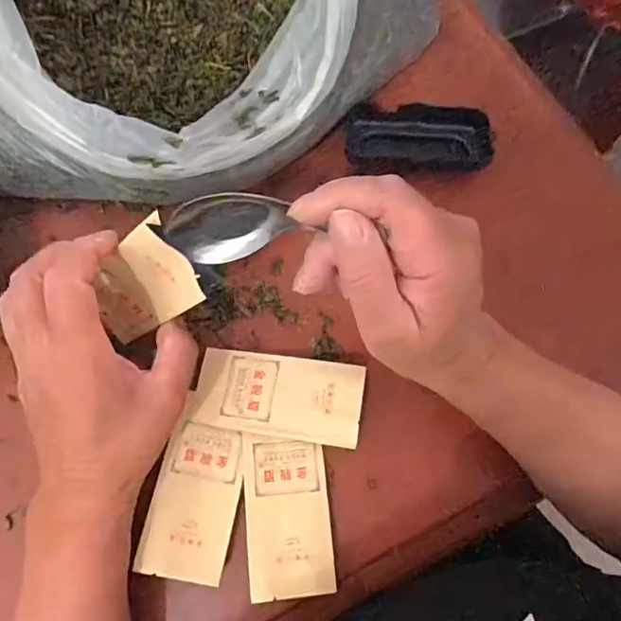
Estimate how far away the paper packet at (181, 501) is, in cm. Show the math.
Endpoints: (193, 392), (147, 574)
Real span ≈ 11.7 cm
Span in the image = √((193 − 147)² + (574 − 392)²) = 188 px
Focal length ≈ 530 px
Distance = focal length × real span ÷ span in the image = 530 × 11.7 ÷ 188 = 33.0 cm
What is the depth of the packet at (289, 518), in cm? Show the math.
Endpoints: (284, 439), (294, 599)
Real span ≈ 9.9 cm
Span in the image = √((294 − 284)² + (599 − 439)²) = 160 px
Distance = focal length × real span ÷ span in the image = 530 × 9.9 ÷ 160 = 32.8 cm
